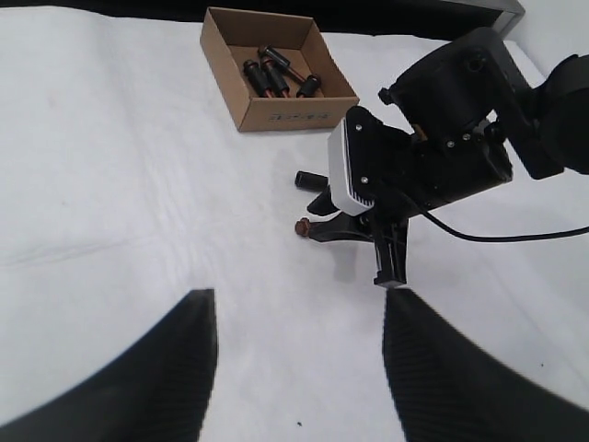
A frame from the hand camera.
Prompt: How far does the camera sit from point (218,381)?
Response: 358 millimetres

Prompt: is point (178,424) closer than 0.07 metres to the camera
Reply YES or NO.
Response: NO

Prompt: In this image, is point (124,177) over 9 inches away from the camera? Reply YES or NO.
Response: YES

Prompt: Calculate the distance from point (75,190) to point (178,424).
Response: 360 millimetres

